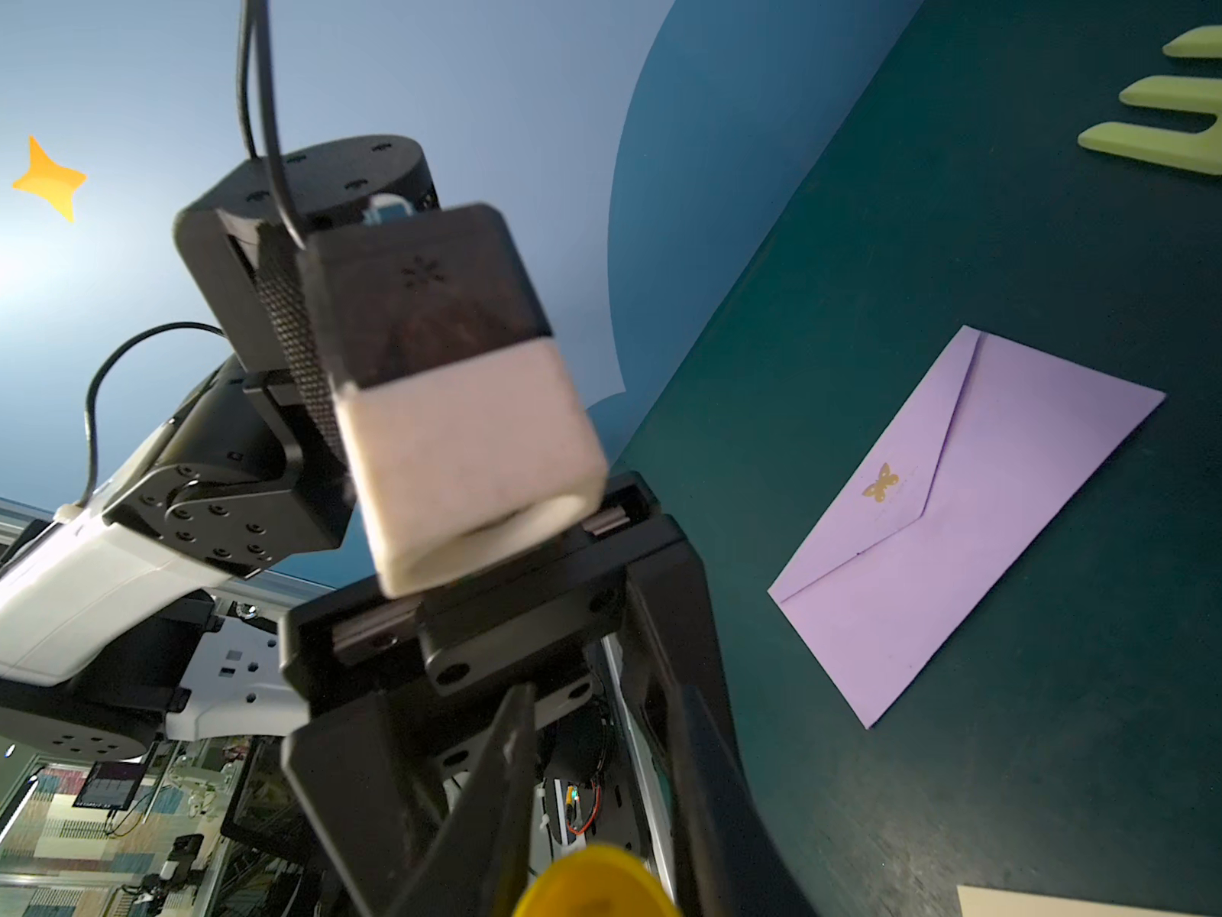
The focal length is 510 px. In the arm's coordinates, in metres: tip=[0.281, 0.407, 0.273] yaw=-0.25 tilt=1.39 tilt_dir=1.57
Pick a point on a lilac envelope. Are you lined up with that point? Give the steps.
Lilac envelope: at (1010, 422)
Going straight down, the gripper lands at: (1136, 869)
Gap right in the image ≈ 0.059 m (measured in the arm's xy plane; from this camera angle, the point appears left of the landing spot)
Gap up in the image ≈ 0.185 m
Image right, in the arm's axes = (cos(yaw), sin(yaw)) = (cos(-0.25), sin(-0.25)) = (0.969, -0.247)
Image up, in the arm's axes = (-sin(yaw), cos(yaw)) = (0.247, 0.969)
Move = gap right * image right + gap up * image up = 0.059 * (0.969, -0.247) + 0.185 * (0.247, 0.969) = (0.103, 0.165) m
Target = tip + move = (0.281, 0.407) + (0.103, 0.165) = (0.384, 0.572) m
Length of the move = sqrt(0.103^2 + 0.165^2) = 0.195 m
Lined up (within 0.02 m)? 0.195 >= 0.02, so no
